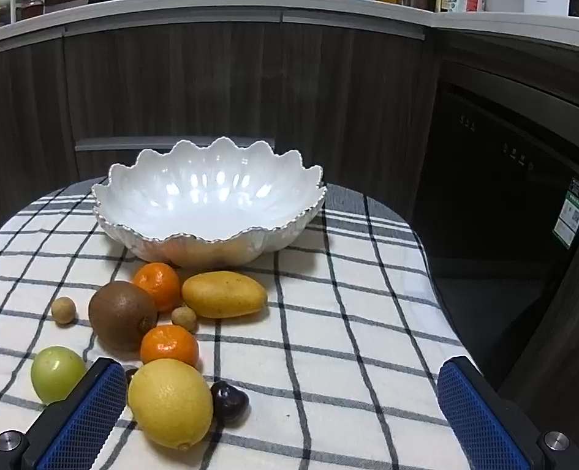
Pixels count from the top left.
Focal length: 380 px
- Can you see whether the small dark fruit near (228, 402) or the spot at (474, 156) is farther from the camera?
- the spot at (474, 156)
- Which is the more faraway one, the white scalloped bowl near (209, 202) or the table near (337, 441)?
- the white scalloped bowl
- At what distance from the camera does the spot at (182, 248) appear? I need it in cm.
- roughly 33.7 cm
